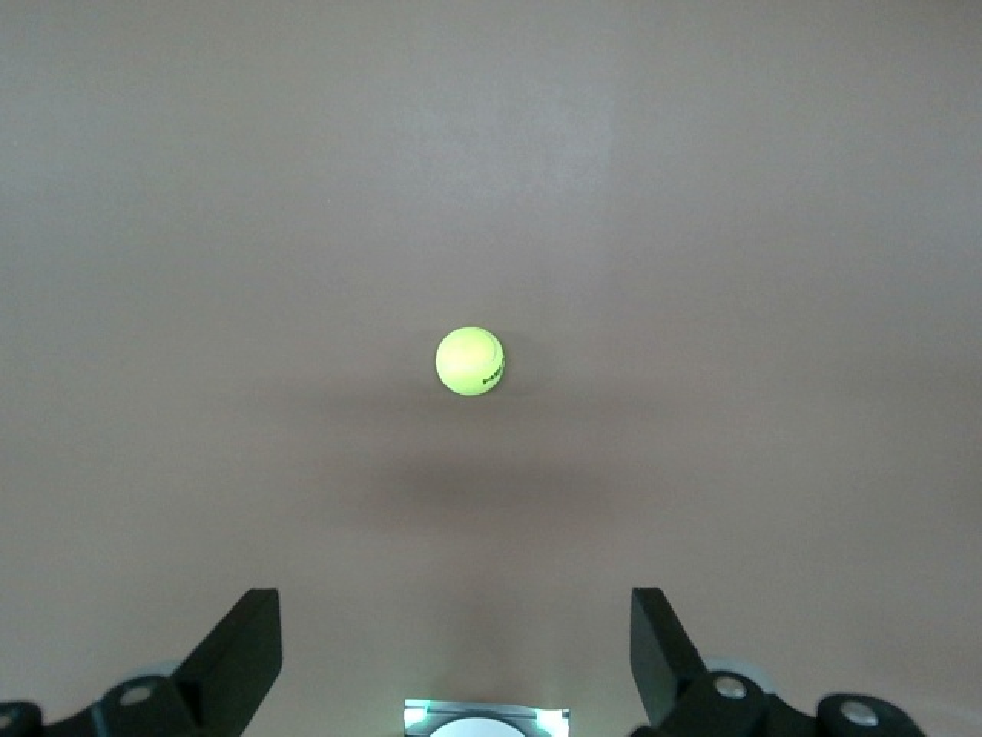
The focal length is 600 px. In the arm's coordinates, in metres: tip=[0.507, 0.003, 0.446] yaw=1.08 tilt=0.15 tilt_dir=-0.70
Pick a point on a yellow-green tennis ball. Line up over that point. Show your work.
Yellow-green tennis ball: at (468, 353)
Where the gripper would land: (499, 331)
Error right in the image ≈ -0.027 m
Error up in the image ≈ -0.011 m
Image right, in the arm's axes = (cos(yaw), sin(yaw)) = (cos(1.08), sin(1.08)) = (0.471, 0.882)
Image up, in the arm's axes = (-sin(yaw), cos(yaw)) = (-0.882, 0.471)
Move = error right × image right + error up × image up = -0.027 × (0.471, 0.882) + (-0.011) × (-0.882, 0.471) = (-0.003, -0.029) m
Target = tip + move = (0.507, 0.003) + (-0.003, -0.029) = (0.504, -0.026) m
Length of the move = √((-0.003)² + (-0.029)²) = 0.029 m
Lined up to begin with (within 0.02 m)? 0.029 ≥ 0.02, so no
